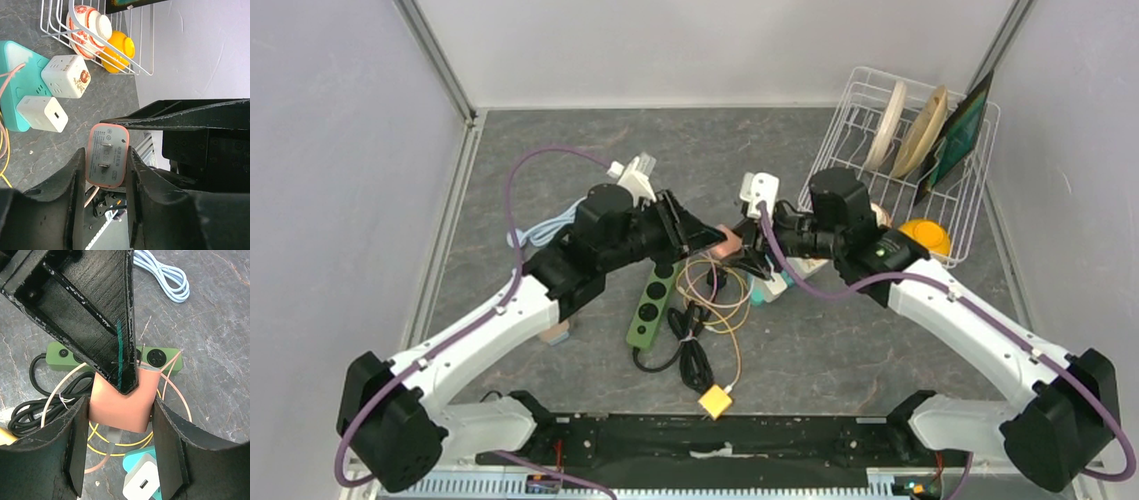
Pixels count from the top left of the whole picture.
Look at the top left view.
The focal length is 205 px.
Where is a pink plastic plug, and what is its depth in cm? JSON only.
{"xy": [107, 162], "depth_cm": 13.7}
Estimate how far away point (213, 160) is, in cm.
17.3
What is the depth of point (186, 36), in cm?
63.0
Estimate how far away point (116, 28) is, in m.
0.61
